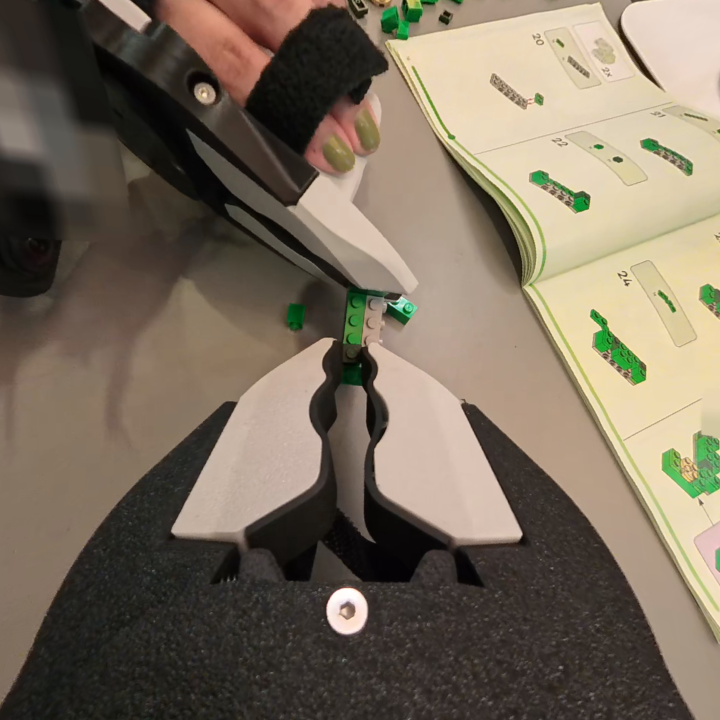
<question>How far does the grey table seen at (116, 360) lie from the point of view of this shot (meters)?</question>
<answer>~0.161 m</answer>
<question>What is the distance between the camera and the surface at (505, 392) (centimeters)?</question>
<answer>~18.6 cm</answer>
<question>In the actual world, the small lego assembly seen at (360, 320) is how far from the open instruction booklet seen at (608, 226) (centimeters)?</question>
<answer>~15.6 cm</answer>
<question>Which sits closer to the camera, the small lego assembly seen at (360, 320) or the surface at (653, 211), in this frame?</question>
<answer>the small lego assembly seen at (360, 320)</answer>
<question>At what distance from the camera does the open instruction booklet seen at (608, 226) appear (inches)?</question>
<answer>~7.8 in</answer>
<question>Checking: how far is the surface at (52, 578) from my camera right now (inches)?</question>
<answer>~5.3 in</answer>
